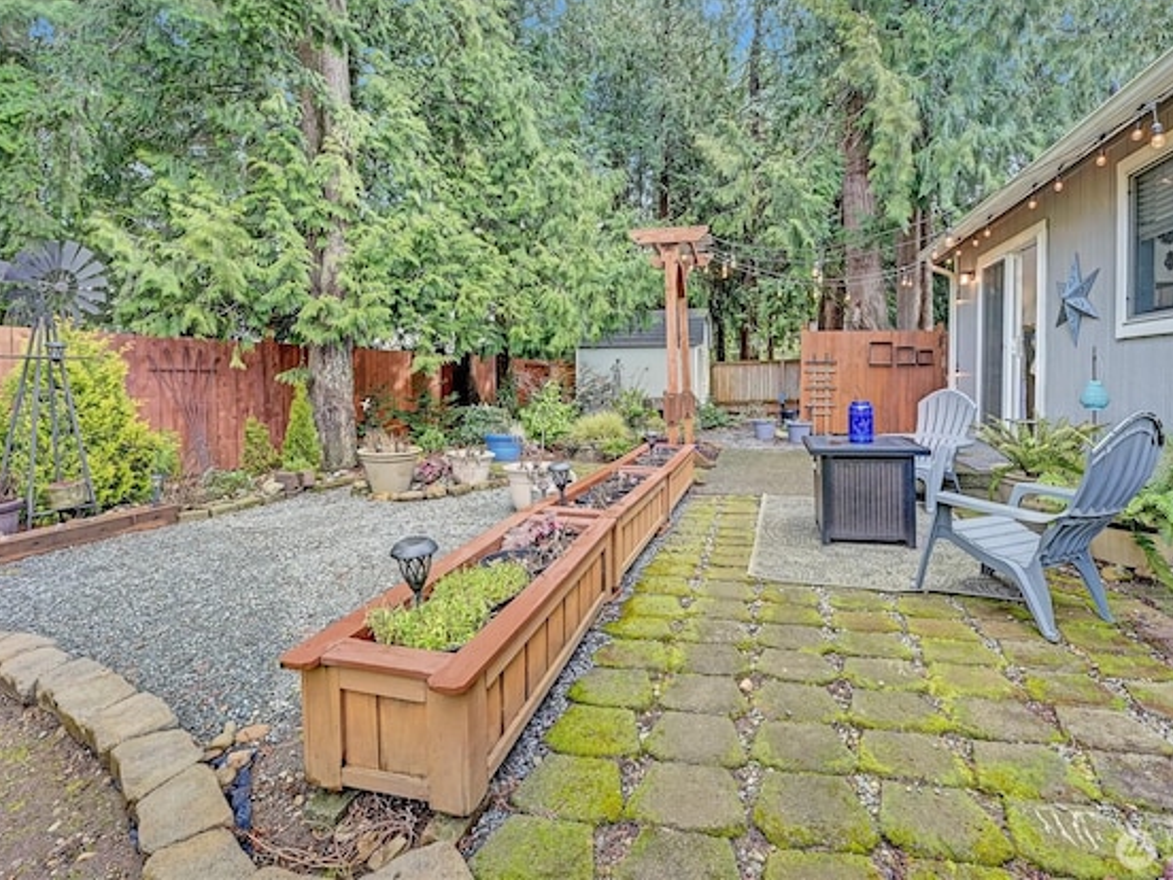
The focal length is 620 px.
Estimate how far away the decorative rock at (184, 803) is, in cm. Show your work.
Endpoints: (137, 835), (228, 803)
Actual size ≈ 23.9 cm
Apparent size = √((228 − 137)² + (835 − 803)²) = 96 px
Depth = focal length × actual size / apparent size = 620 × 23.9 / 96 = 154.4 cm
